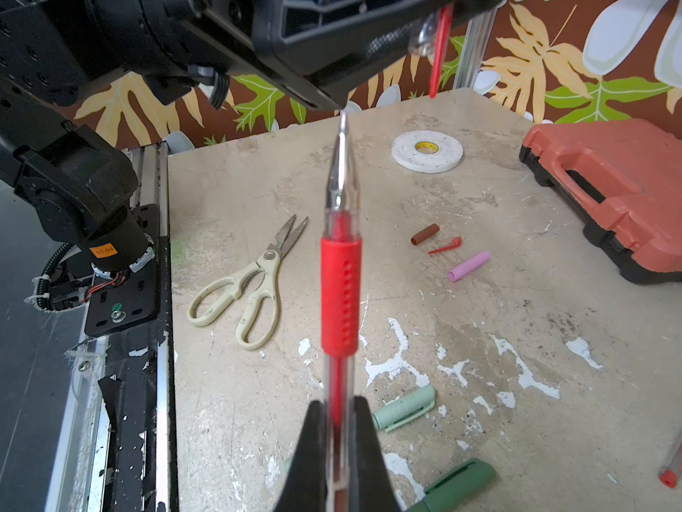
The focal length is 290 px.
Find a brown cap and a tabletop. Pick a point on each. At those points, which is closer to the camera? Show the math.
Brown cap: at (425, 234), depth ≈ 37.8 cm
Tabletop: at (497, 319), depth ≈ 30.6 cm
Comparison: 30.6 < 37.8
Closer: tabletop
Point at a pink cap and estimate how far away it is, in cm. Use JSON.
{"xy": [469, 266], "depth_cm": 33.3}
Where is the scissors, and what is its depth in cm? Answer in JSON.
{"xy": [269, 257], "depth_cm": 36.3}
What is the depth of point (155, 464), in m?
0.235
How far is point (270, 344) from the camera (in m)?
0.297
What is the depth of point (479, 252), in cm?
34.6
